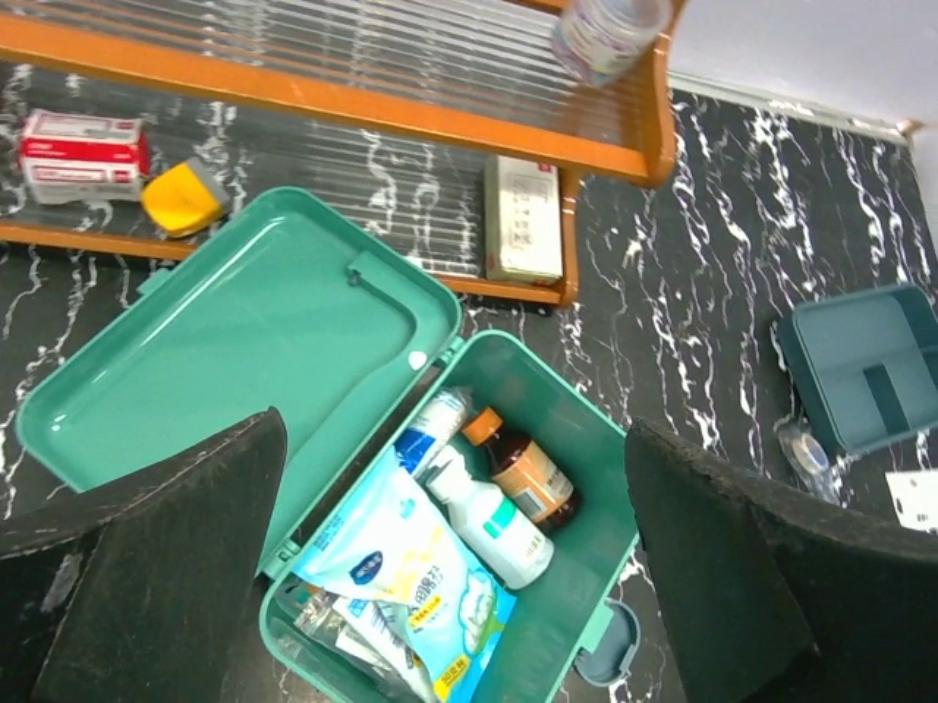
**To push the white bottle at pixel (500, 533) away from the lid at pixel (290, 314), should I put my hand on the right or left side of the white bottle at pixel (500, 533), as seen from the camera?
1. left 2. right**
1.

**Splitting the image down the middle and listing items per half, on which half's list, right or left, does the lid not appear?
1. left 2. right**
2.

**After exchanging the two side halves of this picture, would the left half contain the red-white box at pixel (76, 157)?
1. yes 2. no**
2.

**To centre the red-white box at pixel (76, 157), which direction would be counterproductive to pan, left or right?
1. left 2. right**
2.

